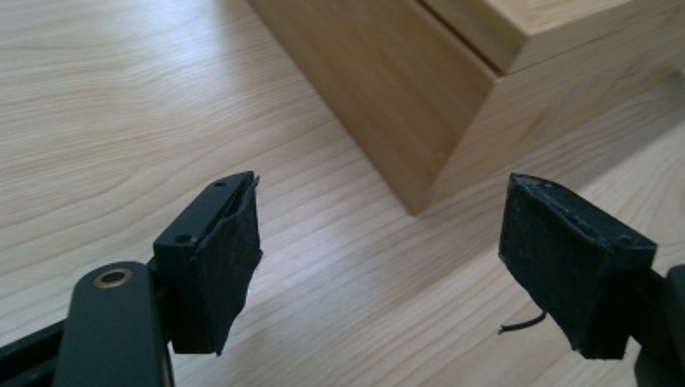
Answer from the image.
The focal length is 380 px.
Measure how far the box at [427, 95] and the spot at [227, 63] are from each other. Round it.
12 cm.

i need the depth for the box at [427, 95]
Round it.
12 cm.

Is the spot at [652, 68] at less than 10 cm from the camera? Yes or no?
No.

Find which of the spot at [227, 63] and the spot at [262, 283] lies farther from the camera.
The spot at [227, 63].

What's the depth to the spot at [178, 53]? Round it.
19 cm.

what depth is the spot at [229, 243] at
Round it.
8 cm.

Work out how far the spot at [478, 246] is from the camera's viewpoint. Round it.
16 cm.

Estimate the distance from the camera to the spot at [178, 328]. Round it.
7 cm.

